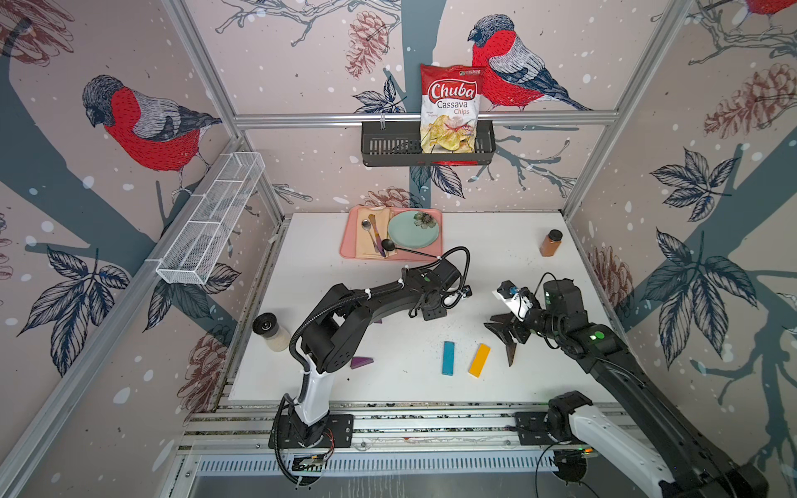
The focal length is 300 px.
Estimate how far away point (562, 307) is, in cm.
58.4
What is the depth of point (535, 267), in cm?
106.6
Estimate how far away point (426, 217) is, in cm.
120.0
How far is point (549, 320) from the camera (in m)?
0.636
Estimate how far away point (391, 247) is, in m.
1.101
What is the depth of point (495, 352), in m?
0.873
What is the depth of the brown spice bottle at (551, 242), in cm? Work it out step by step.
Real span ≈ 11.0 cm
Opposite edges: (544, 256), (558, 229)
Span in pixels = √((558 − 544)² + (256 − 229)²) = 30 px
Distance = focal length × real span / span in pixels = 300 × 11.0 / 30 = 110.0 cm
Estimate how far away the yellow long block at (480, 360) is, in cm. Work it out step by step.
Real span ≈ 9.6 cm
Opposite edges: (473, 375), (486, 344)
Span in pixels = √((486 − 473)² + (375 − 344)²) = 34 px
Distance = focal length × real span / span in pixels = 300 × 9.6 / 34 = 84.7 cm
